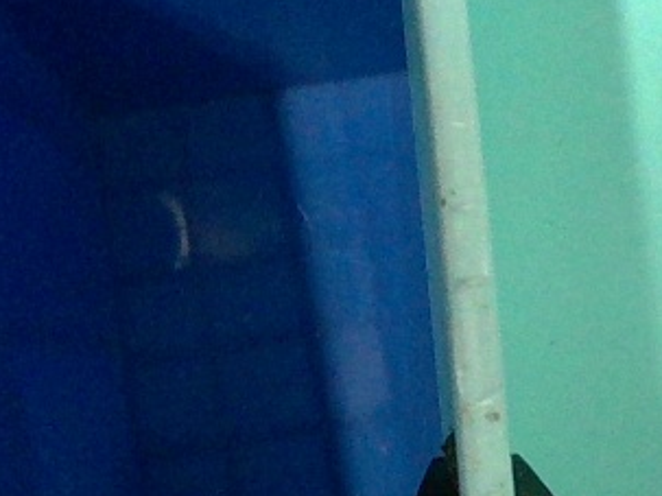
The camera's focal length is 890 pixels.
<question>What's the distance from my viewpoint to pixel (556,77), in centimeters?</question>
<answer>17.0 cm.</answer>
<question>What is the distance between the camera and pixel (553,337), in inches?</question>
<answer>6.5 in.</answer>
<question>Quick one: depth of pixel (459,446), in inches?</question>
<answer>3.0 in.</answer>
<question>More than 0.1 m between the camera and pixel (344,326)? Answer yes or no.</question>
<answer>Yes.</answer>
